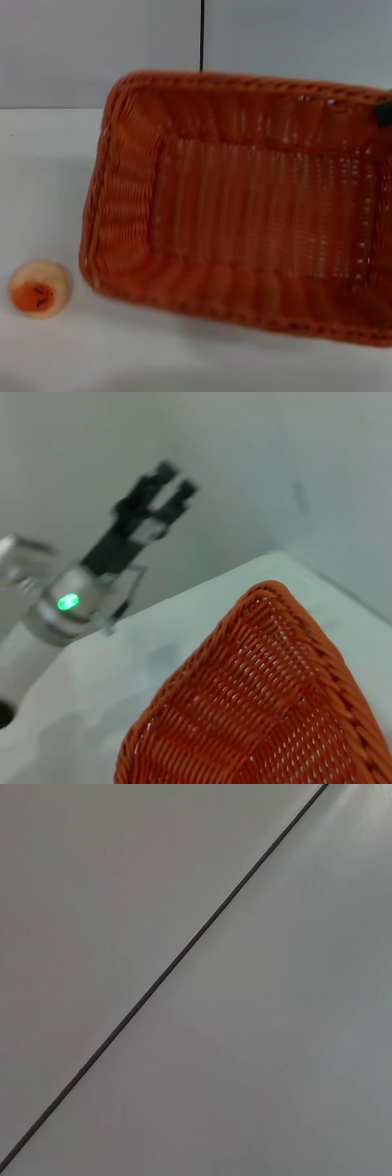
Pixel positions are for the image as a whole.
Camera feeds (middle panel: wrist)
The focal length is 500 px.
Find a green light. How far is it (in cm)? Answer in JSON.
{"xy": [68, 602], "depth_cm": 48.9}
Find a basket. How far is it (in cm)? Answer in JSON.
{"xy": [263, 710], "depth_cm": 49.1}
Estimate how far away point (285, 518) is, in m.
0.792
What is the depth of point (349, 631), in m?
0.631
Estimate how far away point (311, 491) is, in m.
0.652
